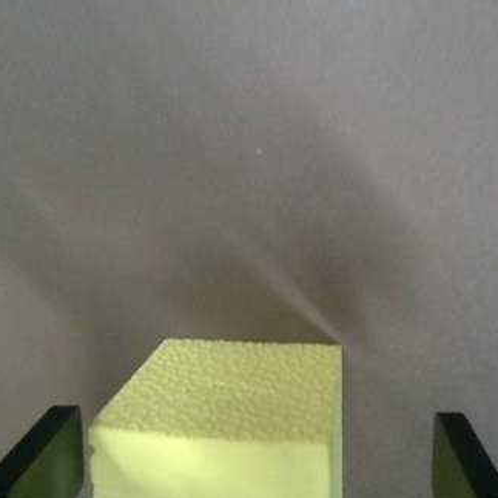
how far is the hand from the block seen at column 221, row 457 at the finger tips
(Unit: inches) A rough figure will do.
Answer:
1 in.
